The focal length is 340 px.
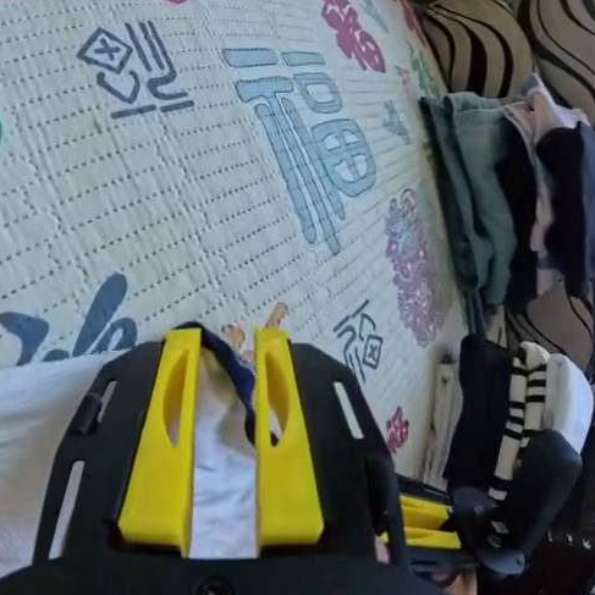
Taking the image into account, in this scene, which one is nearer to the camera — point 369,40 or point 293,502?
point 293,502

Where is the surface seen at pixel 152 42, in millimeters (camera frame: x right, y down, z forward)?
(-81, -162, 167)

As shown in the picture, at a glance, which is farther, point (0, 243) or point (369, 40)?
point (369, 40)

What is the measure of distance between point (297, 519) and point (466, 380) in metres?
0.41

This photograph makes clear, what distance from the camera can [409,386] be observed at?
14.14 inches

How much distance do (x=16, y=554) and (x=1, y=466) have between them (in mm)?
50

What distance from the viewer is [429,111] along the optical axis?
0.48 metres

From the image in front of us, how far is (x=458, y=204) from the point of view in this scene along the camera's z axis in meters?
0.47

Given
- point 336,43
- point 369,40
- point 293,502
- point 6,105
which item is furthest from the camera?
point 369,40

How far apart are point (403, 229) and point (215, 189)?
0.24 metres

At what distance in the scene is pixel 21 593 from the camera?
0.098 ft

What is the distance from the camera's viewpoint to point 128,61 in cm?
15.7

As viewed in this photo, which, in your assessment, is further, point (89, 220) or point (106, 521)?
point (89, 220)

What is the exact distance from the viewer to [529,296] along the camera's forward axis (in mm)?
494

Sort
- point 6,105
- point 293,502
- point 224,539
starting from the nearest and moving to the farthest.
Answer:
point 293,502 < point 6,105 < point 224,539

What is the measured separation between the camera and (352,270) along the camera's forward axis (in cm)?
28.9

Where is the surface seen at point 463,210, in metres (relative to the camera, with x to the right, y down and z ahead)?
(0.239, -0.123, 0.460)

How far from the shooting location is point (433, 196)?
0.45 m

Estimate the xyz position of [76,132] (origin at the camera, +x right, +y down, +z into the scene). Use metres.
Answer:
(-0.105, -0.086, 0.136)

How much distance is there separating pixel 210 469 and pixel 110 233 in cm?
14.3

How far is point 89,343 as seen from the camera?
5.41 inches

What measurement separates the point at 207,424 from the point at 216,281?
0.268 ft

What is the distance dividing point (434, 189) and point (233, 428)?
423 millimetres
